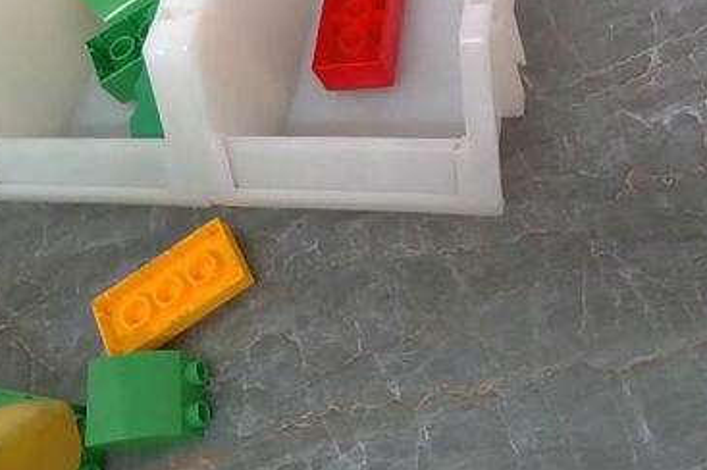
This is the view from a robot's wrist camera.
the containers depth (from camera) - 28 cm
the orange-yellow brick at 174,286 maximum length - 7 cm
sensor-to-green brick at 147,399 distance - 28 cm
